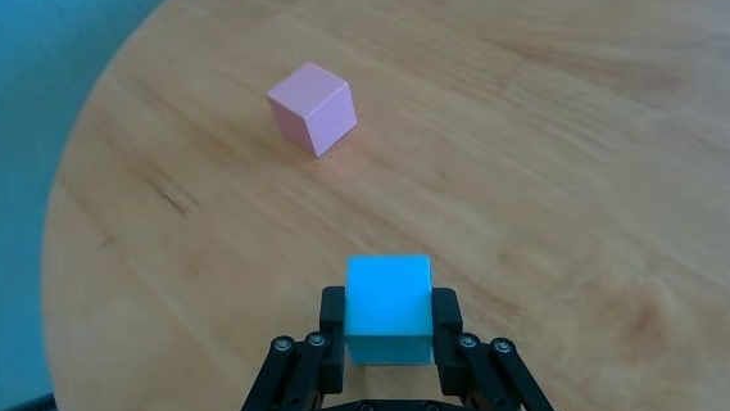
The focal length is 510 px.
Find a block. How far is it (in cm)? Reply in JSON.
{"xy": [386, 287], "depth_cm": 17.5}
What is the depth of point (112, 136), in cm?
29.7
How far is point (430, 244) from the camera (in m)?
0.222
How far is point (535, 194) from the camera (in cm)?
23.0
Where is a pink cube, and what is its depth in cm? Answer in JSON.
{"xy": [313, 108], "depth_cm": 24.2}
